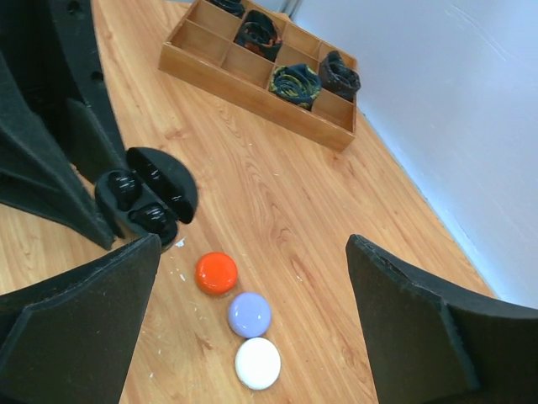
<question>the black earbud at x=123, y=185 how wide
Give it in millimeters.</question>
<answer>13 mm</answer>
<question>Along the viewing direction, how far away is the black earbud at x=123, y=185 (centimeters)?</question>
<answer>15.3 cm</answer>
